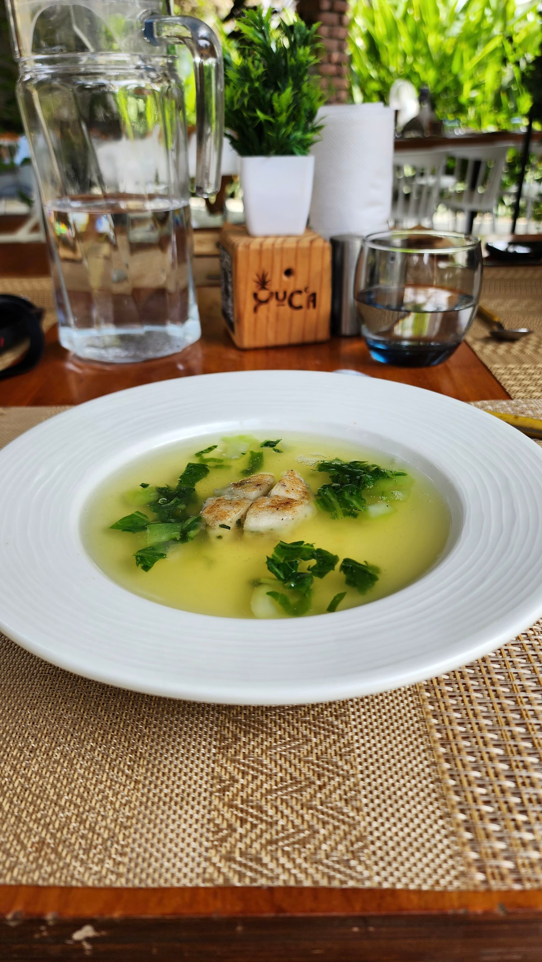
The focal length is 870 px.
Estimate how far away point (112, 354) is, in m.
0.632
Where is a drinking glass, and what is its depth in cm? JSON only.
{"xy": [417, 294], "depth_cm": 62.1}
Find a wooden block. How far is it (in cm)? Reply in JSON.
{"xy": [275, 288], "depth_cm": 63.2}
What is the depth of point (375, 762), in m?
0.335
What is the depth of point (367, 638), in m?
0.332
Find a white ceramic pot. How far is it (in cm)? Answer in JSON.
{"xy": [276, 193], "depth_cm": 61.8}
